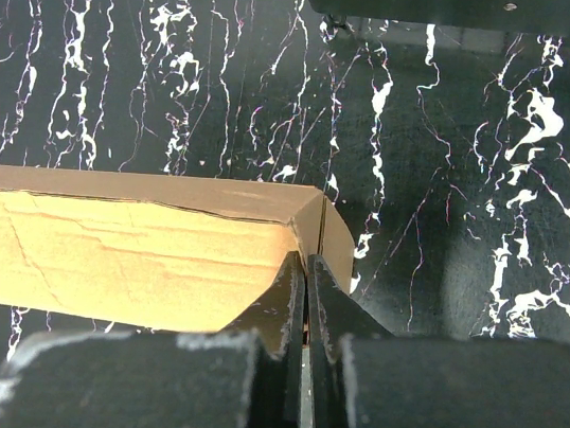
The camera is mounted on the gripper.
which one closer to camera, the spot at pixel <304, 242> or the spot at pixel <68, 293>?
the spot at pixel <304, 242>
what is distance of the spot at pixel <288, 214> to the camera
approximately 0.144m
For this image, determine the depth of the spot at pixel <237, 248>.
approximately 0.159m
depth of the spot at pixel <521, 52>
approximately 0.310m
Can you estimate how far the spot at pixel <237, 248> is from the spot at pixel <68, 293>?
approximately 0.085m
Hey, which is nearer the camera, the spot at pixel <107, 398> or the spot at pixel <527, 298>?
the spot at pixel <107, 398>
